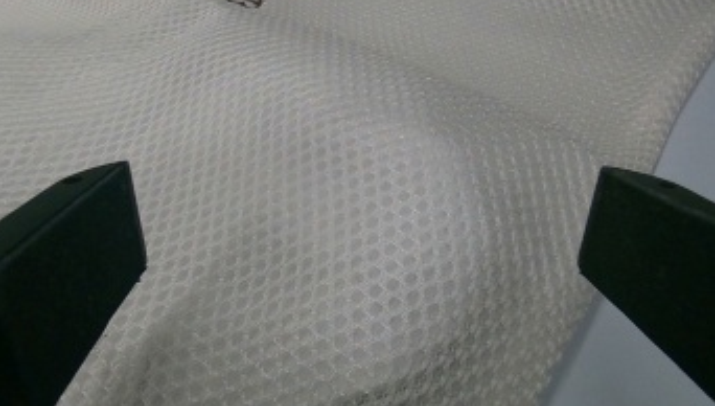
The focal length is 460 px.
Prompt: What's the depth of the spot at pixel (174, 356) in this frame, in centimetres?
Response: 11.3cm

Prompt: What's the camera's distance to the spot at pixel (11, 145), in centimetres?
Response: 14.3cm

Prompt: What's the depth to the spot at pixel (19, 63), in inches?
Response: 6.5in

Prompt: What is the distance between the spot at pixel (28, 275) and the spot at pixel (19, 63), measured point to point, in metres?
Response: 0.150m

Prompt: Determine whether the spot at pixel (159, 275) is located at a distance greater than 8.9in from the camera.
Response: No

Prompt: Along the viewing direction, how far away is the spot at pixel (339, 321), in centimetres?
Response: 11.4cm

